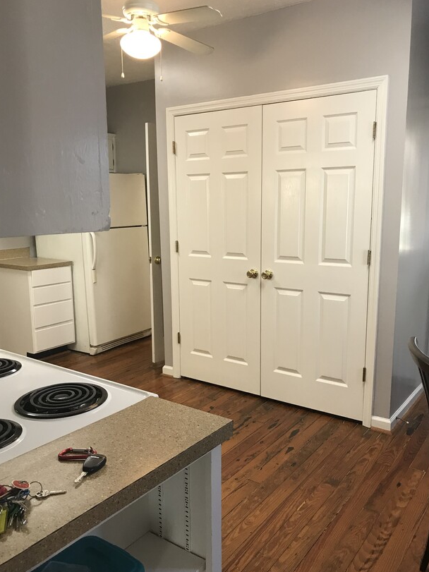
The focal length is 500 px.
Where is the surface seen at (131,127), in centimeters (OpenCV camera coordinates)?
(-85, -163, 510)

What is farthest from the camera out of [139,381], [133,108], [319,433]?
[133,108]

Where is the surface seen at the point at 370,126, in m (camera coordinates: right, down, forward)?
(0.88, -0.90, 2.81)

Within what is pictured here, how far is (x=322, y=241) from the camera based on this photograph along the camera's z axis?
309 centimetres

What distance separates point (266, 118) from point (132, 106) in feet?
7.67

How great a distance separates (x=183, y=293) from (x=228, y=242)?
22.4 inches

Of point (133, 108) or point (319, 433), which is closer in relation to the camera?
point (319, 433)

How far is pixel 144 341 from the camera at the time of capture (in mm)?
5022

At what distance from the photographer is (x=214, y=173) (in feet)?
11.3

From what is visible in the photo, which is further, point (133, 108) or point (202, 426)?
point (133, 108)

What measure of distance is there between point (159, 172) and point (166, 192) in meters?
0.16

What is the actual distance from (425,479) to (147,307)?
317cm

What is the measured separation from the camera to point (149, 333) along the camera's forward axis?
5.18 m

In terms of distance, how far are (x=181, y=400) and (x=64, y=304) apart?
5.42 feet

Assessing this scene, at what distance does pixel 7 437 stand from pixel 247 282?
244cm

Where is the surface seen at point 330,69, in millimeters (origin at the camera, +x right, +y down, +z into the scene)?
(680, -1270, 2918)

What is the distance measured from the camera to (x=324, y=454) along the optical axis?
276 cm

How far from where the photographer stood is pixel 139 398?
4.63ft

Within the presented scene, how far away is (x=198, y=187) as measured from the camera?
140 inches

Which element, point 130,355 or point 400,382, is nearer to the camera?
point 400,382

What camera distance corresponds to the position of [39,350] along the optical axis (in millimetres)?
4334

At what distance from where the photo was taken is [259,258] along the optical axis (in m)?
3.36

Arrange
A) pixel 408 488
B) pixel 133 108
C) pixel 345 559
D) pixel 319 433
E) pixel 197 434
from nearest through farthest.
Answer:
pixel 197 434
pixel 345 559
pixel 408 488
pixel 319 433
pixel 133 108
